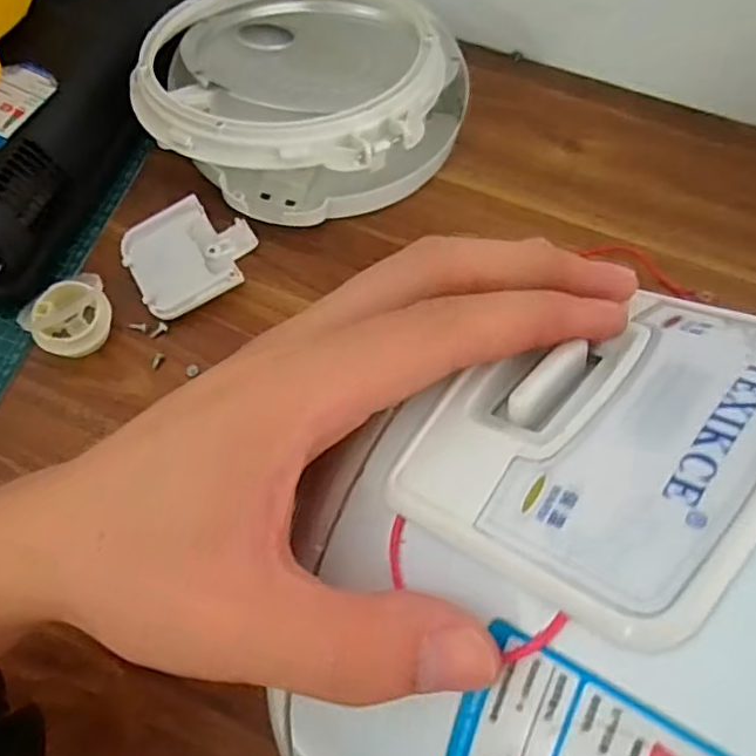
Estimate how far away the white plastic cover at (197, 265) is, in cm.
43.7
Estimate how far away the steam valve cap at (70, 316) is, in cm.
40.9
